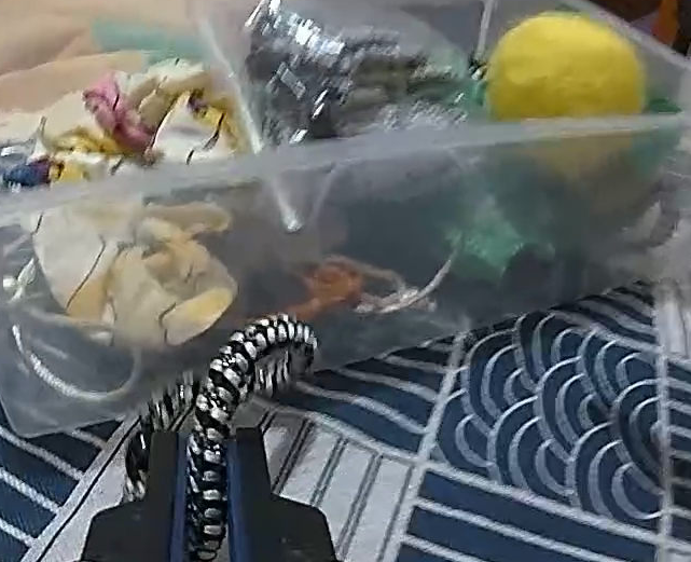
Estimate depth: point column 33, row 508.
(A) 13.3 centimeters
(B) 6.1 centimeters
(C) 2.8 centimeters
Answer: (A) 13.3 centimeters
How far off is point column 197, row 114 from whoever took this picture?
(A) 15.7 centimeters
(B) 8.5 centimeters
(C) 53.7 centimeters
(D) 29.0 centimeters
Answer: (A) 15.7 centimeters
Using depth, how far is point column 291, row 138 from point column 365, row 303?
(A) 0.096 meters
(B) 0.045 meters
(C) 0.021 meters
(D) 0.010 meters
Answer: (B) 0.045 meters
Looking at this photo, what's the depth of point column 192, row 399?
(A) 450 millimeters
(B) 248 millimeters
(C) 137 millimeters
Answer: (C) 137 millimeters
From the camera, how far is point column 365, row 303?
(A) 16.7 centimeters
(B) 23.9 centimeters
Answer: (A) 16.7 centimeters
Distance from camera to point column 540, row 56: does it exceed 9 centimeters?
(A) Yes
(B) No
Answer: (A) Yes
